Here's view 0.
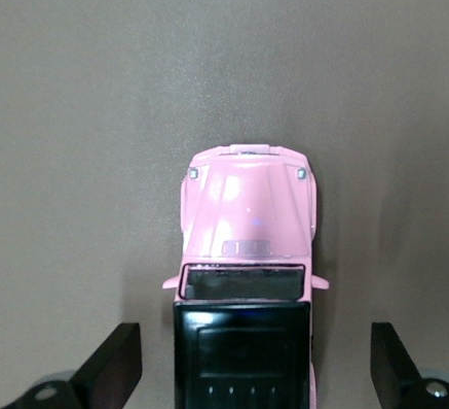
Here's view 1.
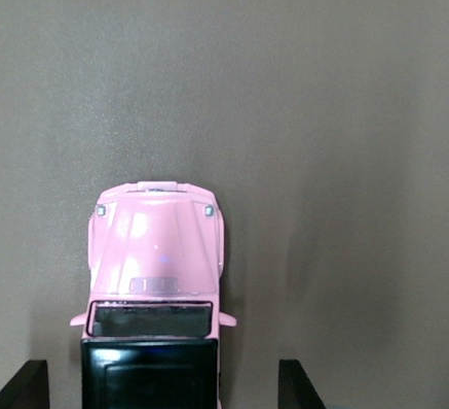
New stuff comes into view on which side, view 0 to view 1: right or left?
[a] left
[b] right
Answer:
b
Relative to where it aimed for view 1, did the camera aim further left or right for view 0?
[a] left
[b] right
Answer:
a
